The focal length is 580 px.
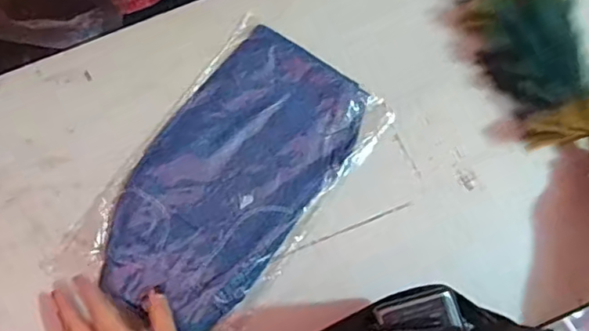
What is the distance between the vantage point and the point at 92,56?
615 mm

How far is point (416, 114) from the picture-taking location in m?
0.60

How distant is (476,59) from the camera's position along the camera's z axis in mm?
601

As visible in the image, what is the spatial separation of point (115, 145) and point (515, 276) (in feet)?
1.37

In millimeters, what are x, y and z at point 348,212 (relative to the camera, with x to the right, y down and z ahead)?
(54, 46, 576)

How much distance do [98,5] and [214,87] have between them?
49.6cm

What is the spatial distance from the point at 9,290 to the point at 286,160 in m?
0.29

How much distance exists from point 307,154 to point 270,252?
10.4 cm

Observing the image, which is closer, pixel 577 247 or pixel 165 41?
pixel 577 247

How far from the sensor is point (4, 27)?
98.6cm

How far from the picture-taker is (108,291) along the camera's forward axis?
54.3 centimetres

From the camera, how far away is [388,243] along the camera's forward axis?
583 mm

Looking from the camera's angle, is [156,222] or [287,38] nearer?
[156,222]

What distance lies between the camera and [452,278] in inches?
22.64

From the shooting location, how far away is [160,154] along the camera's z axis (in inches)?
22.76

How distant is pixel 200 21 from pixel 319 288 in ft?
1.02

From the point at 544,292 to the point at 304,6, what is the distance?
37.2 centimetres

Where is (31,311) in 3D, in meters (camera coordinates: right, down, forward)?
(-0.249, 0.139, 0.545)

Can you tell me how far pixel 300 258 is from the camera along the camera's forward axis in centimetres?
56.1

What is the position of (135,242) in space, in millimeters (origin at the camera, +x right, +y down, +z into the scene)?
(-150, 73, 544)

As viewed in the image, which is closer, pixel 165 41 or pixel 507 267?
pixel 507 267
